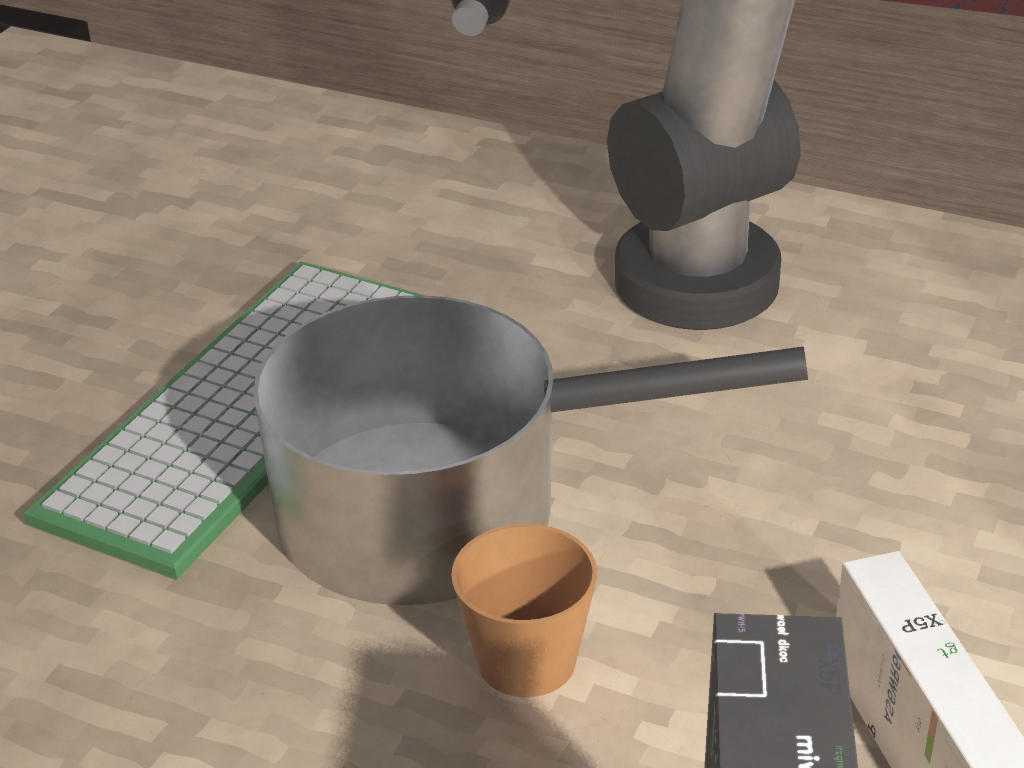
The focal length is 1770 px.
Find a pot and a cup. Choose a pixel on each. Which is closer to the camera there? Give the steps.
Pot: at (428, 415), depth: about 131.7 cm
Cup: at (525, 590), depth: about 113.6 cm
Comparison: 113.6 < 131.7
Answer: cup
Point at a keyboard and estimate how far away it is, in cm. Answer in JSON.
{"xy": [191, 440], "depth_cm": 129.0}
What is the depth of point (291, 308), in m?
1.424
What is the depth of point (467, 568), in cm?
110.2
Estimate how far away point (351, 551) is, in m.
1.150
